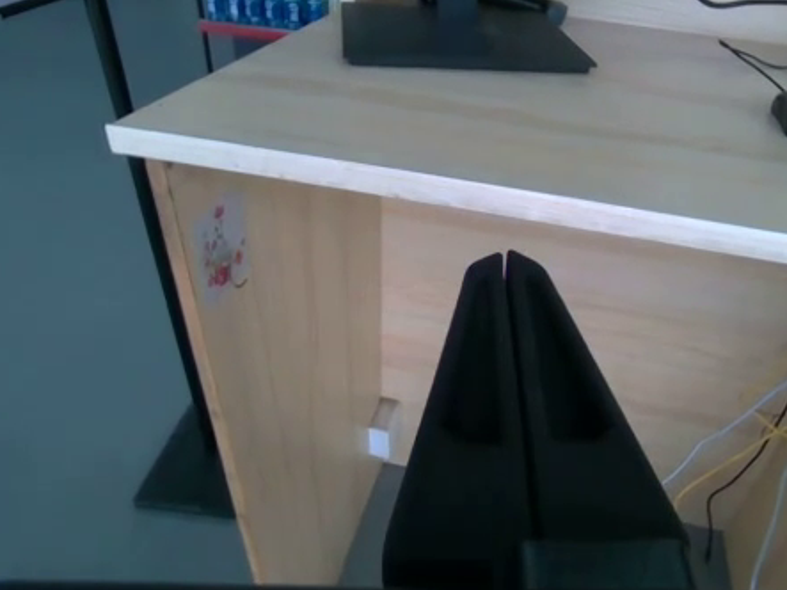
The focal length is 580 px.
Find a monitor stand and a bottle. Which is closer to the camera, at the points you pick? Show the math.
Monitor stand: pixel (453, 34), depth ~ 53.3 cm
Bottle: pixel (272, 18), depth ~ 126.7 cm
Depths: 53.3 < 126.7
Closer to the camera: monitor stand
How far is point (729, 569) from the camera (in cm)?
112.1
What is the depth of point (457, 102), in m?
0.409
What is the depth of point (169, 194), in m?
0.379
